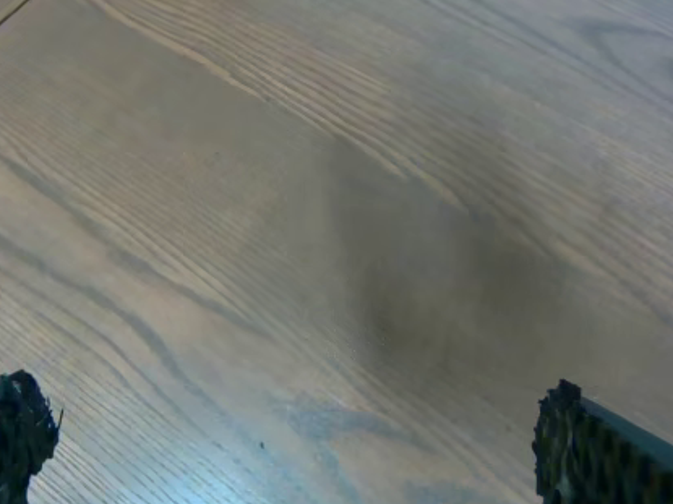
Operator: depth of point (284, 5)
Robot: Depth: 53.7 centimetres.
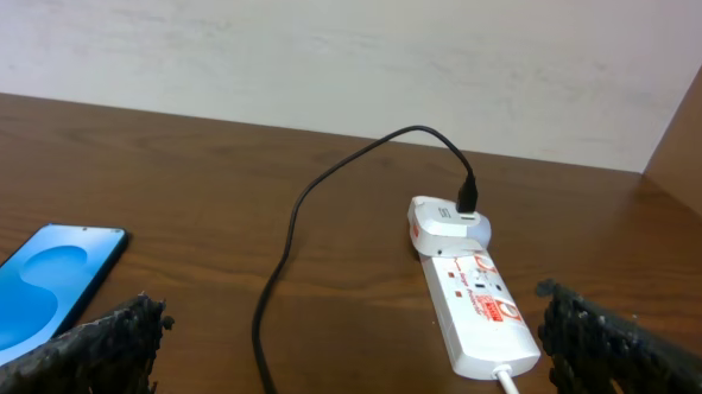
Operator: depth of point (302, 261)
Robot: Depth: 34.8 centimetres.
